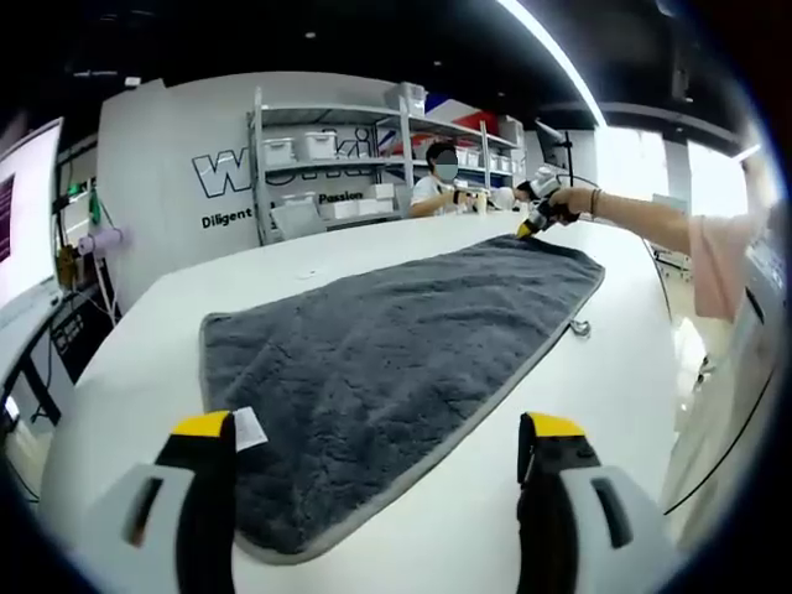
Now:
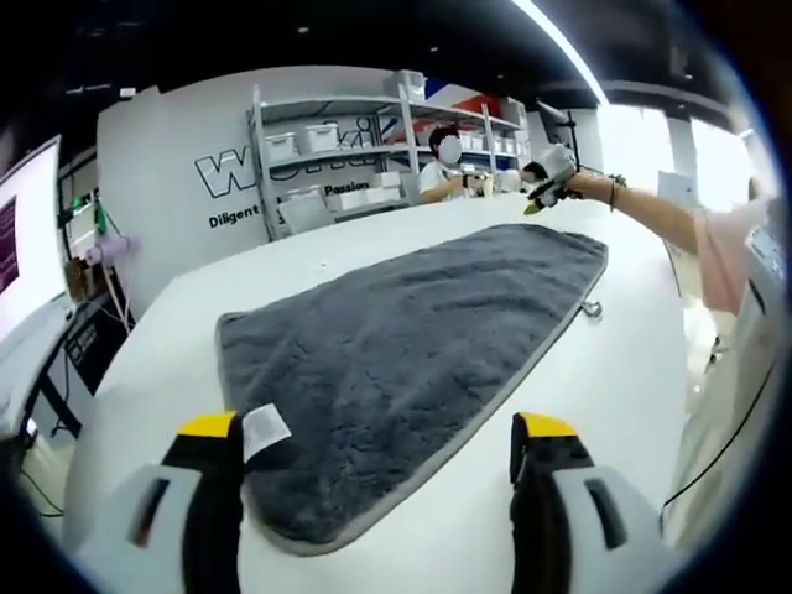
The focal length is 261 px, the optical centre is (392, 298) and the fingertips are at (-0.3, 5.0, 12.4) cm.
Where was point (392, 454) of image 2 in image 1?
[368, 465]
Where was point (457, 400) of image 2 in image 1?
[437, 413]
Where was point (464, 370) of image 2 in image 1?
[447, 384]
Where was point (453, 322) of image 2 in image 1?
[439, 334]
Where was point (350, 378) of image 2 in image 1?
[329, 386]
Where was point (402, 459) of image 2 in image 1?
[378, 471]
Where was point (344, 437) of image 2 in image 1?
[320, 445]
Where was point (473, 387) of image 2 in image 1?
[454, 402]
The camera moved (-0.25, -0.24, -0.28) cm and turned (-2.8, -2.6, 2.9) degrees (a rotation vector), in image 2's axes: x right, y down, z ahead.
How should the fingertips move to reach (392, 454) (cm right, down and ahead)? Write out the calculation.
Same point in image 1: (368, 465)
Lens distortion: too large to triangulate
Estimated depth ≈ 13.8 cm
Right of the camera ≈ 0.0 cm
Down from the camera ≈ 9.5 cm
Offset = (right, down, depth) − fingertips = (0.0, 9.5, 13.8) − (-0.3, 5.0, 12.4) = (0.3, 4.5, 1.4) cm
Is that point where the fingertips would close? no
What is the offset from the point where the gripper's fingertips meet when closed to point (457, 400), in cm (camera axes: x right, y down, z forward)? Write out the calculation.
Same point in image 1: (437, 413)
Lens distortion: small
Without the rotation = (437, 413) rotated by (2.8, 2.6, -2.9) degrees = (454, 396)
Disparity in y = 396 − 400 = -4 px, too small to triangulate
Estimated depth ≈ 17.0 cm
Right of the camera ≈ 4.6 cm
Down from the camera ≈ 7.2 cm
Offset = (right, down, depth) − fingertips = (4.6, 7.2, 17.0) − (-0.3, 5.0, 12.4) = (4.9, 2.2, 4.6) cm
Is that point where the fingertips would close? no
